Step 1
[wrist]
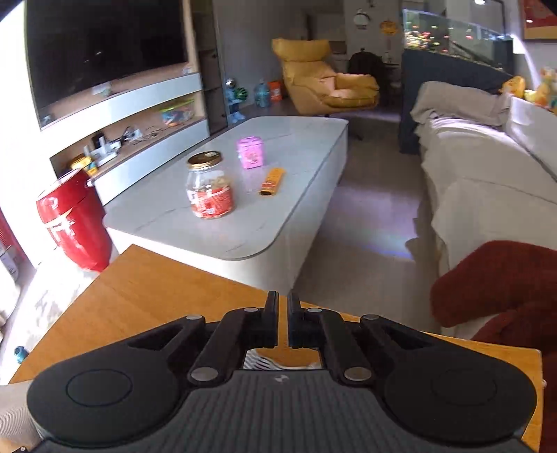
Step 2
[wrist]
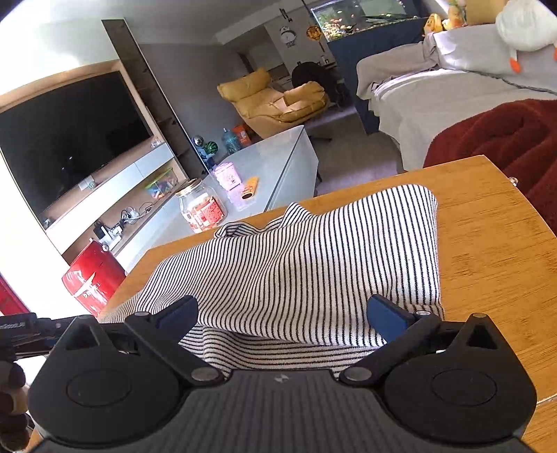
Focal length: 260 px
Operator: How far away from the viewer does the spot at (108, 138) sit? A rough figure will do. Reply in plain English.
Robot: 2.0 metres from the camera.
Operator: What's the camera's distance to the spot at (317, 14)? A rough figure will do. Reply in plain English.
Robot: 1.6 metres.
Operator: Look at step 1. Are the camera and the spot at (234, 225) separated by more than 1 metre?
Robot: No.
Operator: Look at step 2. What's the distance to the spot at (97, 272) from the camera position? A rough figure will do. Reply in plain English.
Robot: It's roughly 0.8 metres from the lens.
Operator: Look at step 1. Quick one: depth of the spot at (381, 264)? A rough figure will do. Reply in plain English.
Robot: Roughly 1.0 metres from the viewpoint.
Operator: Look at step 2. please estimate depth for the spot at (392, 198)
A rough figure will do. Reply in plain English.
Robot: Around 0.2 metres.
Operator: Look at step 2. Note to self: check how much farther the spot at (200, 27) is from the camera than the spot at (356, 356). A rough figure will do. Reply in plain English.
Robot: The spot at (200, 27) is farther by 3.4 metres.
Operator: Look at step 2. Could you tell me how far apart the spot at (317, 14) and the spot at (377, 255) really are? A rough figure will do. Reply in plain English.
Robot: About 2.3 metres apart.
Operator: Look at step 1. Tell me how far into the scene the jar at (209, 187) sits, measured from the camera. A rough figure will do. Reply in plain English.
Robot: 0.6 metres.
